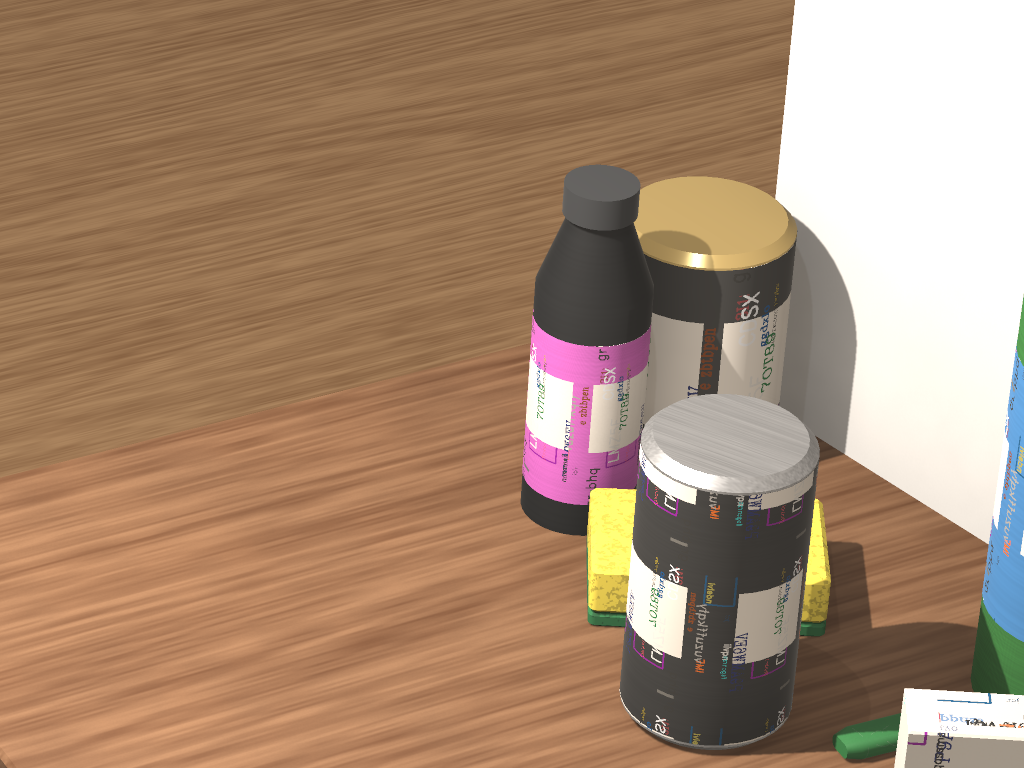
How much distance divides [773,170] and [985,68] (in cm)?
181.1

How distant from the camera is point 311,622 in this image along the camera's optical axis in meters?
1.607

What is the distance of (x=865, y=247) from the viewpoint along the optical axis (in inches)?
66.29

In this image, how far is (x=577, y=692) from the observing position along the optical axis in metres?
1.577

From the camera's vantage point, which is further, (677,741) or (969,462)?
(969,462)

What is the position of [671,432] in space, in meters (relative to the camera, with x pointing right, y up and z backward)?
(0.059, -0.018, -1.510)

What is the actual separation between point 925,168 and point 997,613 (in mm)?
192

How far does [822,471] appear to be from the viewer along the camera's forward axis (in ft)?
5.649

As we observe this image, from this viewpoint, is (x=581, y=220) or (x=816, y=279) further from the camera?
(x=816, y=279)

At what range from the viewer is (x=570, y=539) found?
65.64 inches

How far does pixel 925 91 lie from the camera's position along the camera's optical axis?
1627 mm

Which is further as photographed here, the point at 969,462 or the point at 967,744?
the point at 969,462

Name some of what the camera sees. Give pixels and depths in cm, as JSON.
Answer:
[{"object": "bottle", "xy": [587, 352], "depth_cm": 162.5}]

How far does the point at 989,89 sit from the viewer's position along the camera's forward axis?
1599 mm

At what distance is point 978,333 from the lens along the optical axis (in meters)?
1.647

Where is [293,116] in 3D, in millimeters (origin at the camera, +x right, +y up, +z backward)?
(-183, 224, -3442)

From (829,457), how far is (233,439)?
0.822 ft

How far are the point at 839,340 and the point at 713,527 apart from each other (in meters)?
0.241
